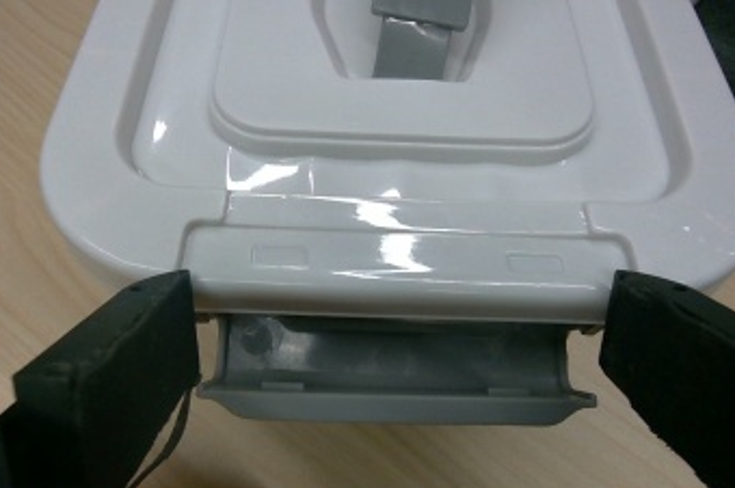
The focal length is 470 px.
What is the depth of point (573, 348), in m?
0.227
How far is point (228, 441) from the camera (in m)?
0.204
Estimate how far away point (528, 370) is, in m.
0.109
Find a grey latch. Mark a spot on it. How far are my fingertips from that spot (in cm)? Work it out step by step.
Where the fingertips would meet: at (395, 286), depth ≈ 11.2 cm
Grey latch: at (392, 378), depth ≈ 10.7 cm
Ahead = object depth - fingertip depth = 10.7 - 11.2 = -0.5 cm
Right of the fingertips ≈ -0.1 cm
Down from the fingertips ≈ 2.1 cm
Straight-line distance = √(ahead² + right² + down²) = √((-0.5)² + (-0.1)² + 2.1²) = 2.2 cm
